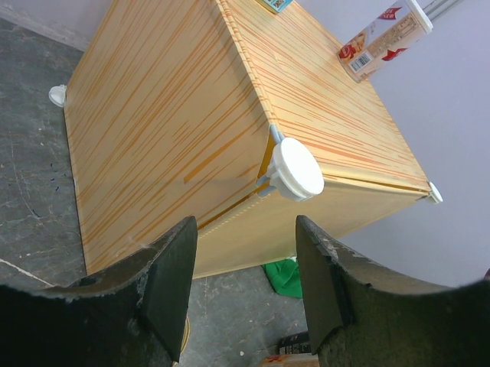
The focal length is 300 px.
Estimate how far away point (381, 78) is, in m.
0.854
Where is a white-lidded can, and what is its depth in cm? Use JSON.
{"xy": [403, 23], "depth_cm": 41.4}
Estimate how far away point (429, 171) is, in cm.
76.1
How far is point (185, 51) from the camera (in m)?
0.238
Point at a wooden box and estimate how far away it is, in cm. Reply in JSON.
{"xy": [181, 84], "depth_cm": 24.0}
